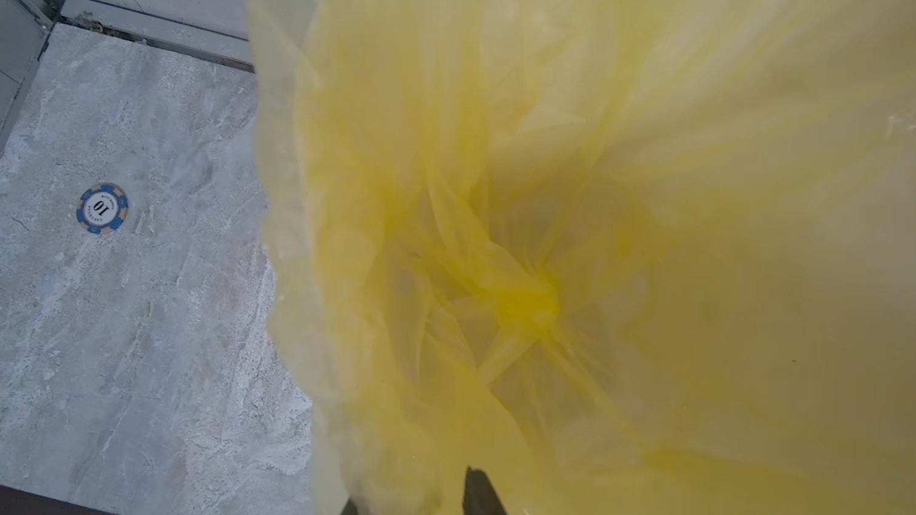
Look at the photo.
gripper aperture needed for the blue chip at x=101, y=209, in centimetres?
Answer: 4.2 cm
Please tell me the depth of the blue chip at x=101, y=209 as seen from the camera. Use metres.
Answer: 0.343 m
